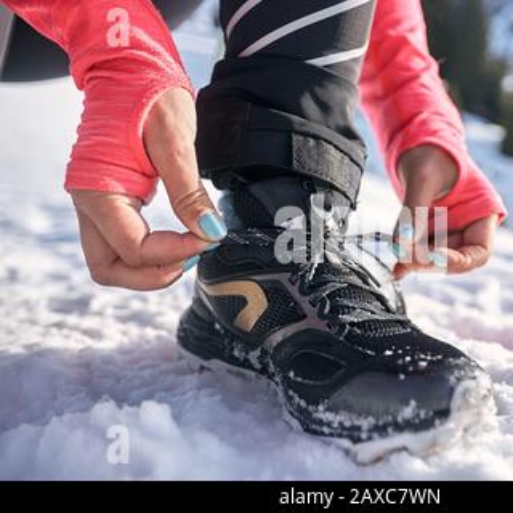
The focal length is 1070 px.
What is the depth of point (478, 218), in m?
0.916
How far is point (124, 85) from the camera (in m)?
0.705
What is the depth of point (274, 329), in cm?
77.3
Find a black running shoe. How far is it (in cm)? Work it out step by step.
Location: (326, 332)
Opposite edges: (220, 246), (457, 432)
Size in the image = sqrt((457 - 220)**2 + (432 - 246)**2) = 301 px
Actual size ~ 21.0 cm
Distance = focal length * actual size / size in the image = 1070 * 21.0 / 301 = 74.7 cm
